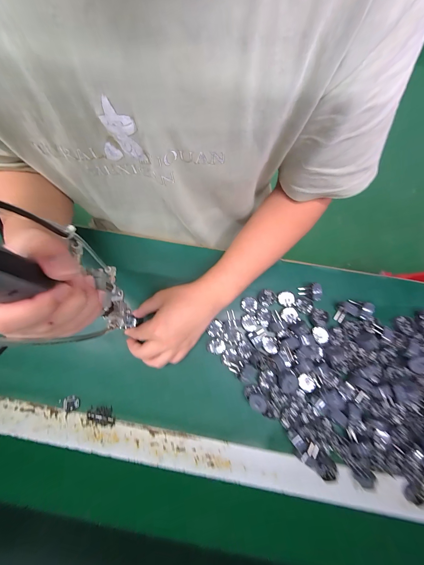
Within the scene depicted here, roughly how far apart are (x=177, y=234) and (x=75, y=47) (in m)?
0.241

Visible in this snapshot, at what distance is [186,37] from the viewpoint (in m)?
0.155

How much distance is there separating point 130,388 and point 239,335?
7.63 inches

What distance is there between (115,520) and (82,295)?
42.0 centimetres

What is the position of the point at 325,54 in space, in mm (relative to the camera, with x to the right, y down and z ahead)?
(84, -168, 168)

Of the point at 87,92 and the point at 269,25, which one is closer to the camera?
the point at 269,25

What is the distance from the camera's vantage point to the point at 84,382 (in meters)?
0.364

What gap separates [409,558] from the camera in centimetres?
58.2

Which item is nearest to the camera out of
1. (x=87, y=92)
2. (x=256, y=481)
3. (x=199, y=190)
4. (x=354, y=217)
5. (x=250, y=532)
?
(x=87, y=92)

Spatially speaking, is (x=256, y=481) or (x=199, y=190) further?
(x=256, y=481)

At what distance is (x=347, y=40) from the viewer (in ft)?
0.522

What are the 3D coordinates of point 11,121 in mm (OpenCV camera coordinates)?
(-195, -156, 221)

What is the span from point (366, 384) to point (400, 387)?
4.9 cm

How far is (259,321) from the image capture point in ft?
1.202

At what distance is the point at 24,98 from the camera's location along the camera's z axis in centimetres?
19.8

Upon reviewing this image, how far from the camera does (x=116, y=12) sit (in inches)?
5.69

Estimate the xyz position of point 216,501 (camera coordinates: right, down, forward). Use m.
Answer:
(0.008, 0.415, 0.430)

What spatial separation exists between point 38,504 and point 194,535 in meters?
0.265

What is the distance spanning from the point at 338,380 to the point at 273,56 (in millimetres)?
390

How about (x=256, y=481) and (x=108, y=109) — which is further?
(x=256, y=481)

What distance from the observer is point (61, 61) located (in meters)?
0.172

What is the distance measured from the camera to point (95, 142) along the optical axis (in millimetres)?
235

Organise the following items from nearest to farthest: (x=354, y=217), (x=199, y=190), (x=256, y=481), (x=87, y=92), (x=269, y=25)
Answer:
1. (x=269, y=25)
2. (x=87, y=92)
3. (x=199, y=190)
4. (x=256, y=481)
5. (x=354, y=217)
